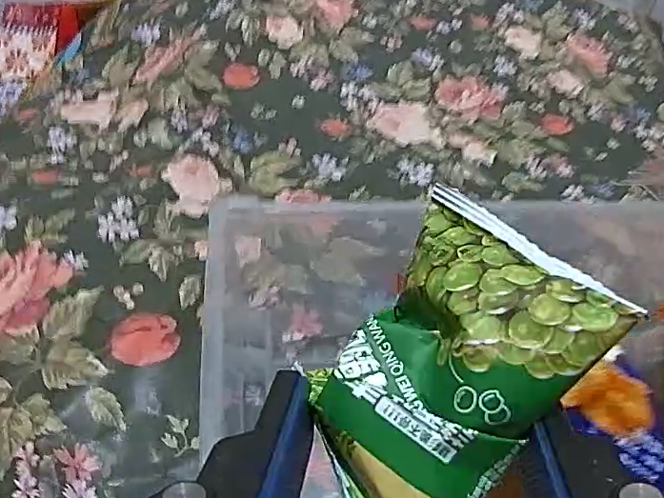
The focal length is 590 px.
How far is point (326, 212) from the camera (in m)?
0.181
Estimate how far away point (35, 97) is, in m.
0.405
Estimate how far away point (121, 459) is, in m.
0.179
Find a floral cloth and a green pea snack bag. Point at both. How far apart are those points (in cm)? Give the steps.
Floral cloth: pixel (25, 363), depth ≈ 19.4 cm
Green pea snack bag: pixel (432, 393), depth ≈ 9.9 cm
Gap across the image ≈ 16.2 cm
Depth gap = 19.4 - 9.9 = 9.5 cm
Total distance = √(gap across the image² + depth gap²) = √(16.2² + 9.5²) = 18.8 cm
